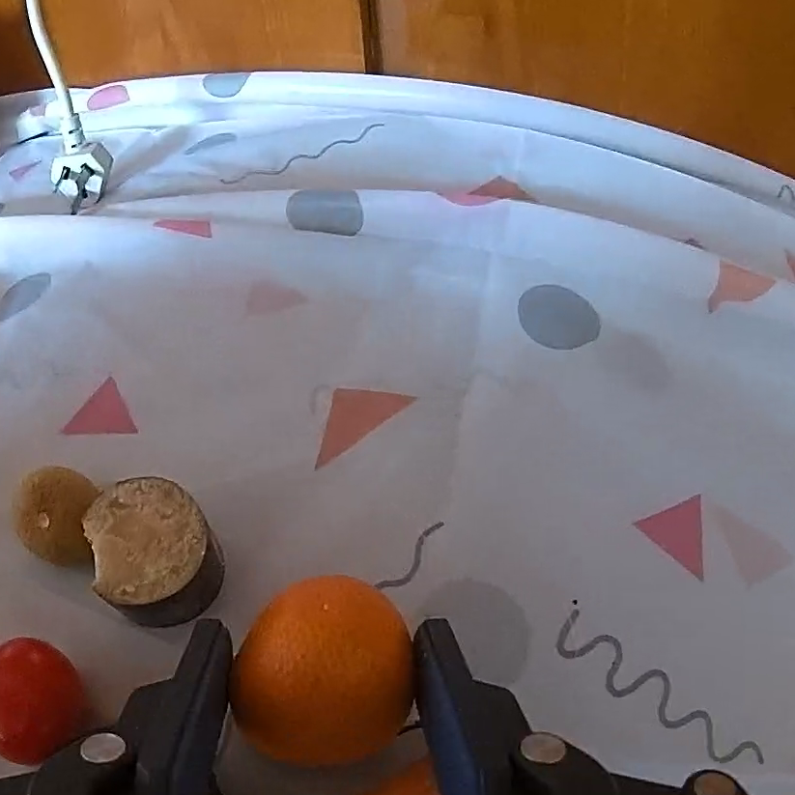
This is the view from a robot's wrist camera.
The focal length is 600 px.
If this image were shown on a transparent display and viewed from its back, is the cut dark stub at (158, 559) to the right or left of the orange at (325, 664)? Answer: right
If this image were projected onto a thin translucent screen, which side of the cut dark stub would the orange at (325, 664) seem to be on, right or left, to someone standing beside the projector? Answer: right
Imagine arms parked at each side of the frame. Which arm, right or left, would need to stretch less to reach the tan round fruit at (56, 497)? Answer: left
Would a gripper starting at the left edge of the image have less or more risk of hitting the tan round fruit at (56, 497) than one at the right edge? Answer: more
